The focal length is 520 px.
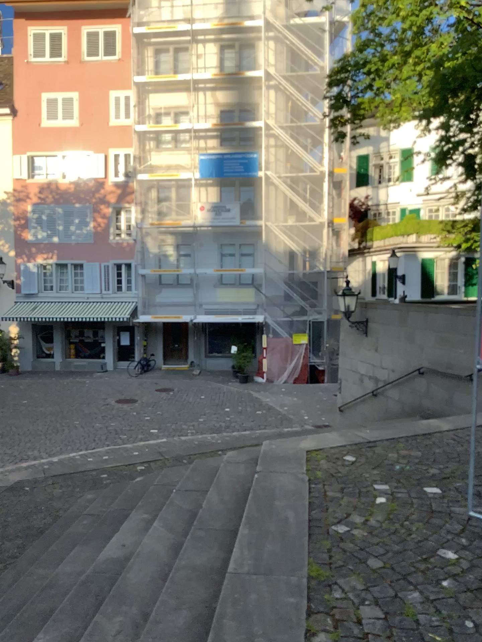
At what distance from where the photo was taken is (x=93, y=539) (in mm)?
3863

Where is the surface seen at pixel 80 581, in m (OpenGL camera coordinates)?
(-0.95, -1.60, -3.12)

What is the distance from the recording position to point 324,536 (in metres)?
2.70

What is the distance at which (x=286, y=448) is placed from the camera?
424 centimetres

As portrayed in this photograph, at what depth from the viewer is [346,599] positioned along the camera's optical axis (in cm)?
218

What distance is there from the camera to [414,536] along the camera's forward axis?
2730mm

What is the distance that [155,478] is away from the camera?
4.86m

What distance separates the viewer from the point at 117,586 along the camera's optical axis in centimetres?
276

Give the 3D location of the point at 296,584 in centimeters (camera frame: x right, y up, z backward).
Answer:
(24, -115, -222)

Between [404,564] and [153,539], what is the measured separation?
1.58 m

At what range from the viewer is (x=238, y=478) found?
153 inches

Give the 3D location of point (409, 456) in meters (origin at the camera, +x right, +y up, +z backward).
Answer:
(1.27, -1.07, -3.95)

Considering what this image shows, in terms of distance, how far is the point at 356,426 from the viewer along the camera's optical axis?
4.86m

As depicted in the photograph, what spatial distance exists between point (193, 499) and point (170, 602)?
1406mm
